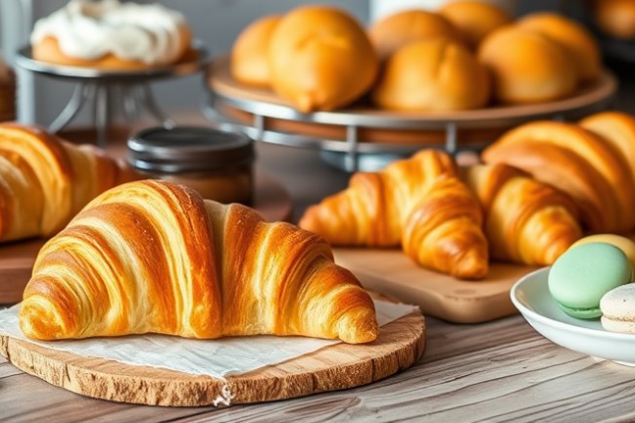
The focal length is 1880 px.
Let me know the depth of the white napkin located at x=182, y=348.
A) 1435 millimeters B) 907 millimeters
B

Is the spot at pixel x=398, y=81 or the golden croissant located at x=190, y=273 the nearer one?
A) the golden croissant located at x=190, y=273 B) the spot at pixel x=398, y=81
A

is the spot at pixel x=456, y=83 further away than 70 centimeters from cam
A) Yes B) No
A

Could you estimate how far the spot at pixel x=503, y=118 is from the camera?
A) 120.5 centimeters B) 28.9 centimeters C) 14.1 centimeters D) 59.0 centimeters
A

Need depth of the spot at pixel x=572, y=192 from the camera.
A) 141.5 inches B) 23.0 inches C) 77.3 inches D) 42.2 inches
D

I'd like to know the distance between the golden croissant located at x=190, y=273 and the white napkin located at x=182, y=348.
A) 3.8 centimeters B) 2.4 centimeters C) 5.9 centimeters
A

